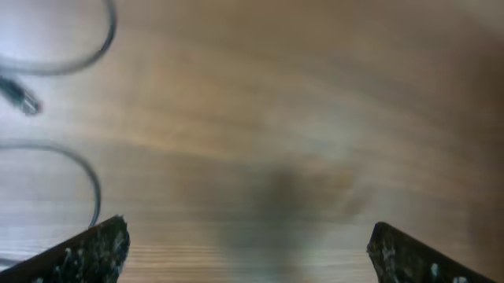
Measured sideways from the fingers, the position of the plug seen at x=20, y=94 is 8.7 inches left.
The approach-axis offset between the TCP and the plug seen at x=20, y=94 is 6.5 inches.
The gripper's vertical error to the plug seen at x=20, y=94, expressed in its own frame, is 0.3 inches up.
